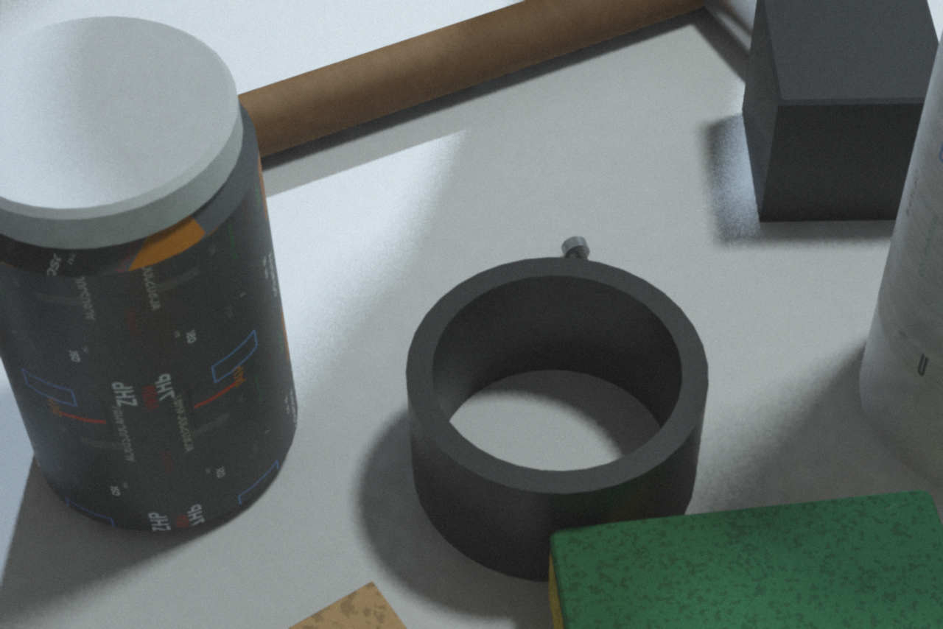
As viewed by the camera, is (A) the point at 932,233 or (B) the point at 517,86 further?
(B) the point at 517,86

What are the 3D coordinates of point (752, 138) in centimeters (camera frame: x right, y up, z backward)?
(10.4, 6.5, -64.6)

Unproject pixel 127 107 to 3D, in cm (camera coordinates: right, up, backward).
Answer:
(-9.2, 5.5, -46.7)

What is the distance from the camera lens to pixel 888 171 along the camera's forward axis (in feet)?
2.012

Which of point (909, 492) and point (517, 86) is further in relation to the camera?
point (517, 86)

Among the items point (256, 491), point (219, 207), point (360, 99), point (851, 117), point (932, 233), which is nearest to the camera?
point (219, 207)

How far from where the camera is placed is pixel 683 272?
619mm

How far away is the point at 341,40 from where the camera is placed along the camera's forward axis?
0.704 meters

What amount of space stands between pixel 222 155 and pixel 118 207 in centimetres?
3.3

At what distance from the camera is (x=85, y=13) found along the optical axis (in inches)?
28.25

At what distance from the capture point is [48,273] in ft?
1.493

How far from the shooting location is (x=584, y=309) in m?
0.565

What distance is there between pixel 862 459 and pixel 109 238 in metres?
0.257

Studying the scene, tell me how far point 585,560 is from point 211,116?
0.165 m

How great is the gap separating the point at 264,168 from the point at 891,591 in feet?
0.946

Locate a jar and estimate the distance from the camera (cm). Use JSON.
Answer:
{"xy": [138, 275], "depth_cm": 45.8}

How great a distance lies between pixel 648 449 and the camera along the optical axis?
510 mm

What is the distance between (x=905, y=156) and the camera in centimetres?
60.8
